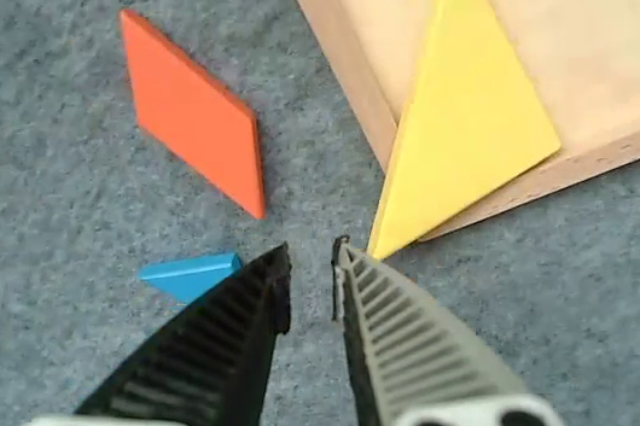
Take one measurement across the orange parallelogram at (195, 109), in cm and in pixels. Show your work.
Real size ≈ 2.6 cm
Edges: (166, 145), (219, 81)
Apparent size = √((219 − 166)² + (145 − 81)²) = 83 px
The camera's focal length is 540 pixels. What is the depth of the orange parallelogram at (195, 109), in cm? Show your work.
Distance = focal length × real size ÷ apparent size = 540 × 2.6 ÷ 83 = 16.9 cm
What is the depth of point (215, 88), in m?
0.16
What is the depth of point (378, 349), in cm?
9.1
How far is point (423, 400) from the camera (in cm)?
8.0
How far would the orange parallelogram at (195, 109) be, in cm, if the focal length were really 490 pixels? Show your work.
Distance = focal length × real size ÷ apparent size = 490 × 2.6 ÷ 83 = 15.3 cm
